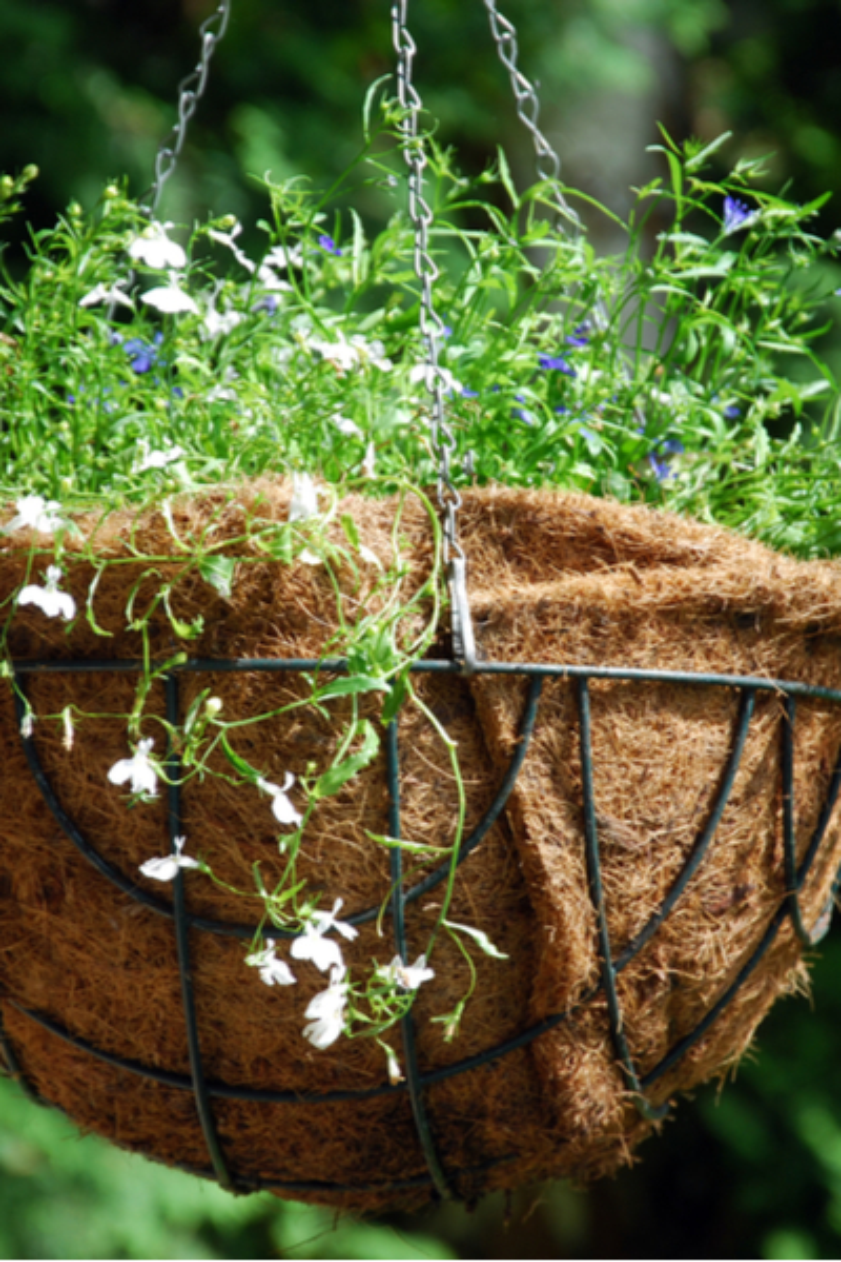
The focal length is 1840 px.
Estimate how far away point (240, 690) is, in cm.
56.6
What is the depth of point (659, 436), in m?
0.700
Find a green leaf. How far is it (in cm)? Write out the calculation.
Position in the image: (406, 844)
Edge pixels: (366, 836), (448, 852)
Span in the image = √((448 − 366)² + (852 − 836)²) = 84 px
Actual span ≈ 2.5 cm
Depth = focal length × actual span ÷ span in the image = 1840 × 2.5 ÷ 84 = 54.8 cm
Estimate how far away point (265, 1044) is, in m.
0.600
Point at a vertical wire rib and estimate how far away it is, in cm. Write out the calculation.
Position in the image: (183, 953)
Edge pixels: (167, 676), (226, 1189)
Span in the image = √((226 − 167)² + (1189 − 676)²) = 516 px
Actual span ≈ 17.0 cm
Depth = focal length × actual span ÷ span in the image = 1840 × 17.0 ÷ 516 = 60.6 cm
